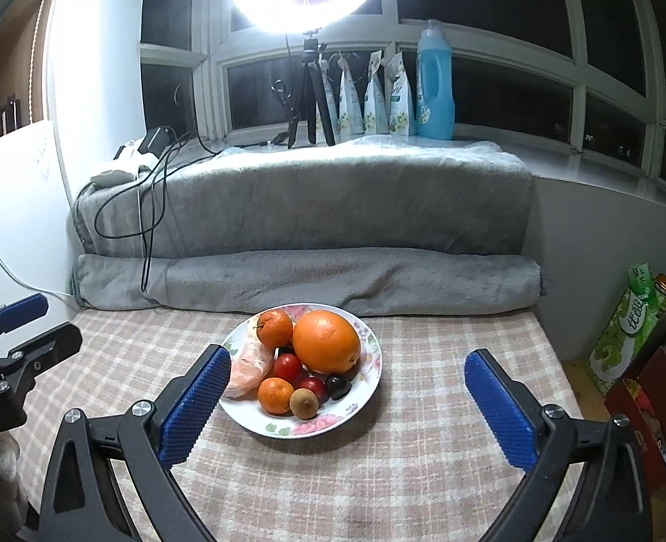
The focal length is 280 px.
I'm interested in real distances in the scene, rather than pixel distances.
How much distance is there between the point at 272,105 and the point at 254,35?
0.322m

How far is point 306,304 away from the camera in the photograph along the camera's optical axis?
1.160ft

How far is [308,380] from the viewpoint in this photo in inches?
10.44

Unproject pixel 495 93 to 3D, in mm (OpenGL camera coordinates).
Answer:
(645, 717, -838)

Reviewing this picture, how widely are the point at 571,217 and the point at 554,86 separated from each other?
1026 mm

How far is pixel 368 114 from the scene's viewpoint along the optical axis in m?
0.633

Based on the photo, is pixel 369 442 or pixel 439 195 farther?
pixel 439 195

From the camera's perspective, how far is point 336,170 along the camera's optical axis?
0.334 metres

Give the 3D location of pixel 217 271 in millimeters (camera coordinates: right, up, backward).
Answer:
(-165, 0, -383)

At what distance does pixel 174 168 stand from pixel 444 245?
0.422m

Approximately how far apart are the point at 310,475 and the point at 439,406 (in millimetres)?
144

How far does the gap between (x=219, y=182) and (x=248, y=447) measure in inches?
12.73

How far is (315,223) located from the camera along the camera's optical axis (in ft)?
1.228

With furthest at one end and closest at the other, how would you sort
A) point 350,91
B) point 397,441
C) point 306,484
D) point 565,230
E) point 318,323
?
point 350,91
point 565,230
point 318,323
point 397,441
point 306,484

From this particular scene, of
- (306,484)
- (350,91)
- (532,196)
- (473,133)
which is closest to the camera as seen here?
(306,484)

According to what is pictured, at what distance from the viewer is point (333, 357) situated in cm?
26.1

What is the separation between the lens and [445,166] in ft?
1.033

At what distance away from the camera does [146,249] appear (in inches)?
16.63

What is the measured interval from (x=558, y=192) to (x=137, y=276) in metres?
0.687

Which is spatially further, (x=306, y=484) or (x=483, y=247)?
(x=483, y=247)

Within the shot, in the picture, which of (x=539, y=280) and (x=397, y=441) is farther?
(x=539, y=280)

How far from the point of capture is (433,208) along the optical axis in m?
0.344

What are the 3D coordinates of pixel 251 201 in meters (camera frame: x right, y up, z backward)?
(-0.110, 0.093, -0.365)
